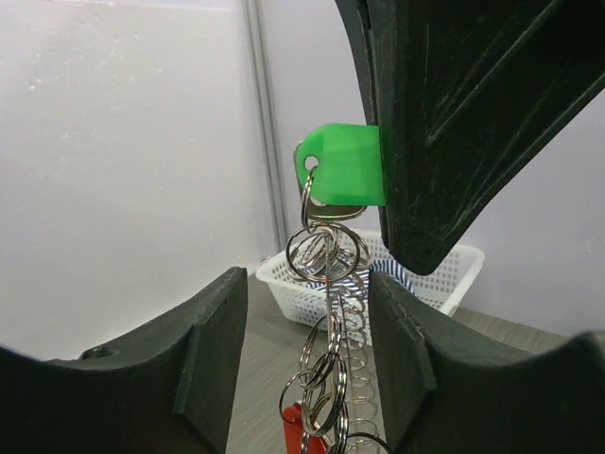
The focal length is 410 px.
Q1. How much distance separates the camera from the spot at column 213, row 306?
A1. 103 mm

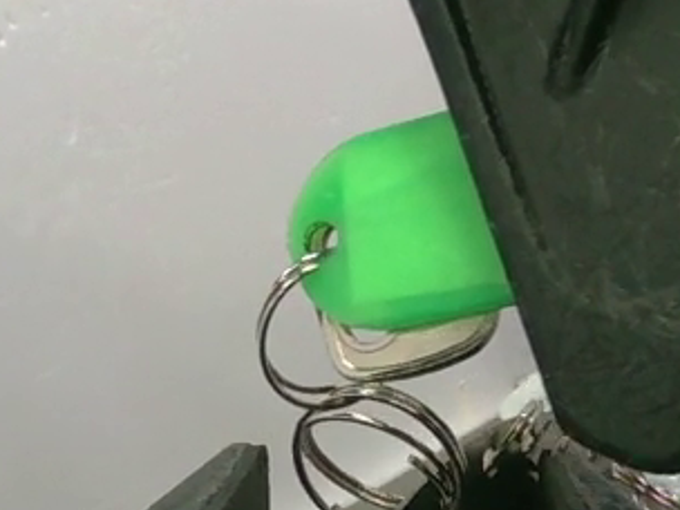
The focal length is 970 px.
Q2. How much distance separates the camera from the spot at column 374, row 336?
A2. 104 mm

